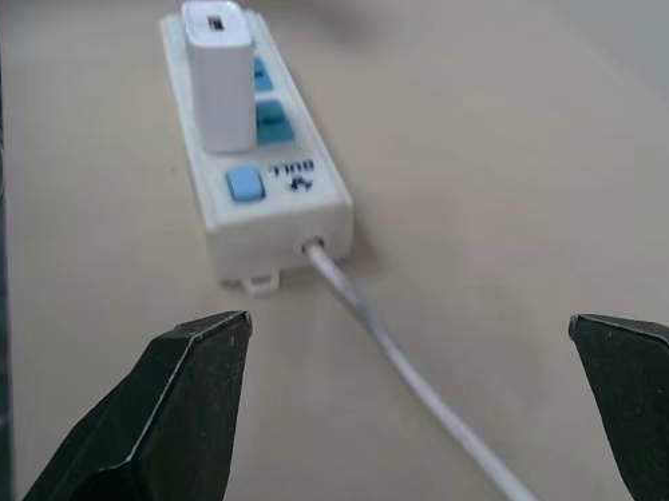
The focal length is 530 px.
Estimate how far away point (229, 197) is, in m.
0.213
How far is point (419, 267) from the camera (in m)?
0.248
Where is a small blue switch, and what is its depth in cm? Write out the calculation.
Position in the image: (242, 186)
Edges: (229, 190), (262, 179)
Span in pixels = sqrt((262 - 229)**2 + (190 - 179)**2) = 35 px
True span ~ 1.4 cm
Depth = focal length * true span / span in pixels = 530 * 1.4 / 35 = 21.2 cm
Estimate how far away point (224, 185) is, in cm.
21.7
